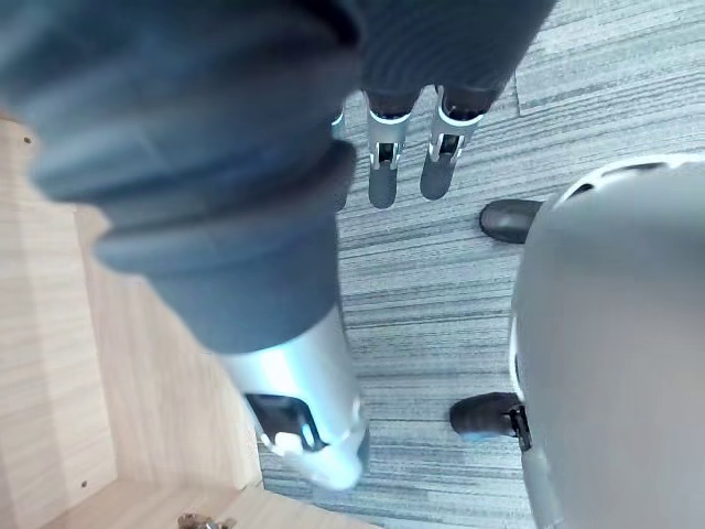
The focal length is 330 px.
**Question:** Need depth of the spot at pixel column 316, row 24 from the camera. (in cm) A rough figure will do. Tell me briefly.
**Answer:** Roughly 4 centimetres.

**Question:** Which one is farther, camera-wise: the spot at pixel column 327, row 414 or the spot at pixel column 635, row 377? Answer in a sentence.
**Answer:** The spot at pixel column 635, row 377 is the more distant one.

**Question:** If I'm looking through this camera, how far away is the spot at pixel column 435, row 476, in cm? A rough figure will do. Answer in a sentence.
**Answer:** I'd estimate 61 centimetres.

